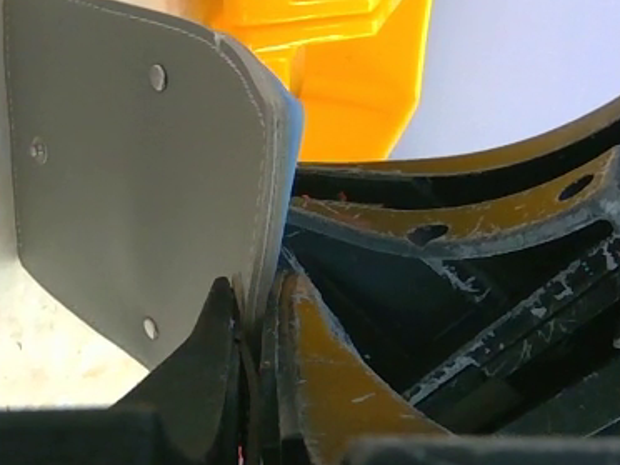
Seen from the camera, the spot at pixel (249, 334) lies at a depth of 4.6in.
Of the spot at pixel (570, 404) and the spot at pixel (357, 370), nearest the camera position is the spot at pixel (357, 370).
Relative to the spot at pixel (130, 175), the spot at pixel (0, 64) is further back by 1.9in.
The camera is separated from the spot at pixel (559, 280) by 5.8in.
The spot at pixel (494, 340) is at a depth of 6.3in.
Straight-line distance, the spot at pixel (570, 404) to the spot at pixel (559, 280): 1.0in.
